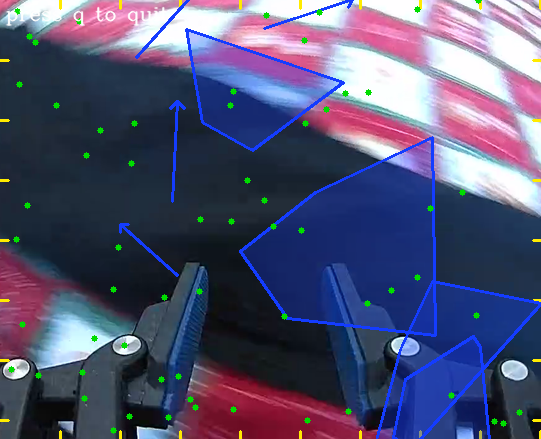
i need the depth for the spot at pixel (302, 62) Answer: About 28.7 cm.
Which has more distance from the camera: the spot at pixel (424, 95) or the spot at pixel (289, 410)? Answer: The spot at pixel (424, 95).
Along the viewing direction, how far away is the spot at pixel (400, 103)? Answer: About 27.5 cm.
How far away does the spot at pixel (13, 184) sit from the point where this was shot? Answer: About 19.3 cm.
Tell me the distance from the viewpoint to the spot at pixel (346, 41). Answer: About 31.9 cm.
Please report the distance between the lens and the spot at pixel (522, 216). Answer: About 21.3 cm.
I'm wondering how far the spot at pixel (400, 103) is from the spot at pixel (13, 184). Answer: About 28.2 cm.
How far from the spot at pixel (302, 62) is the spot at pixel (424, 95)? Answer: About 10.7 cm.
